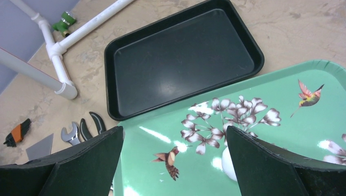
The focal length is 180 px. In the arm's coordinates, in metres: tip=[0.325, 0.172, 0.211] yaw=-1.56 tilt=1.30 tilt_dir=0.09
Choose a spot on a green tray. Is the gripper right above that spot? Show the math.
Green tray: pixel (285, 139)
Going straight down, the gripper lands at: (206, 162)
Offset right in the picture ≈ 0.134 m
Offset up in the picture ≈ 0.030 m
Picture right, in the arm's axes = (cos(yaw), sin(yaw)) = (cos(-1.56), sin(-1.56)) = (0.011, -1.000)
Picture up, in the arm's axes = (-sin(yaw), cos(yaw)) = (1.000, 0.011)
Move = offset right × picture right + offset up × picture up = 0.134 × (0.011, -1.000) + 0.030 × (1.000, 0.011) = (0.031, -0.134) m
New position = tip + move = (0.325, 0.172) + (0.031, -0.134) = (0.356, 0.038) m
Distance to move = √(0.031² + (-0.134)²) = 0.138 m
Lined up (within 0.02 m)? 0.138 ≥ 0.02, so no
